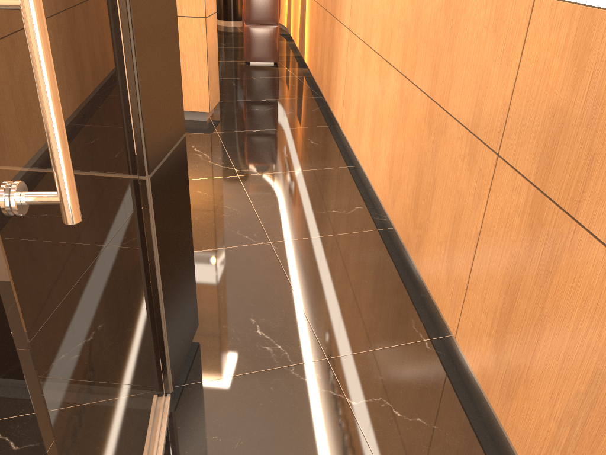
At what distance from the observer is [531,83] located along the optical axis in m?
1.62

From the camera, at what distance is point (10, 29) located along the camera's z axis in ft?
2.26

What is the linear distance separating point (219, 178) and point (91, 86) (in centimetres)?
281

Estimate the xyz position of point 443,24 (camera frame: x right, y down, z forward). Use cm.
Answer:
(62, -89, 230)

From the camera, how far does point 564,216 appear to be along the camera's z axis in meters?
1.47

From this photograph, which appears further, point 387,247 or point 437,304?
point 387,247

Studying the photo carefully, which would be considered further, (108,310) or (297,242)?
(297,242)

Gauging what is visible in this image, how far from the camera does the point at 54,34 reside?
855 millimetres

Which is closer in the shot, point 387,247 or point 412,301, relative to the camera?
point 412,301

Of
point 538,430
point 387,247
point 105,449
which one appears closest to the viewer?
point 105,449

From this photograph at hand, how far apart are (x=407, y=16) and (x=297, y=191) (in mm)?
1396

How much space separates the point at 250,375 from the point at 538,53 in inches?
61.5

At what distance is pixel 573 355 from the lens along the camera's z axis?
144 cm

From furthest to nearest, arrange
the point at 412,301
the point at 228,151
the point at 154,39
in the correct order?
the point at 228,151, the point at 412,301, the point at 154,39

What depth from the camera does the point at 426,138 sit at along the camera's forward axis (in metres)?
2.53

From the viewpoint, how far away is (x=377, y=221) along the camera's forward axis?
11.0 feet

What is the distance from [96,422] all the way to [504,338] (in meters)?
1.34

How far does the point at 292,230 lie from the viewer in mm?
3220

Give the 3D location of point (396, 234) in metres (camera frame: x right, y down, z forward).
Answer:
(0.58, 0.04, 3.23)

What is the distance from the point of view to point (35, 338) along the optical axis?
75 cm

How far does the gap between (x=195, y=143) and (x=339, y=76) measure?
1417 millimetres

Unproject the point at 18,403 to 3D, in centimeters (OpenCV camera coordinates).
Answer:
(-107, 66, 197)

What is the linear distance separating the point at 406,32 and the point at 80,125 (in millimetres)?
2236
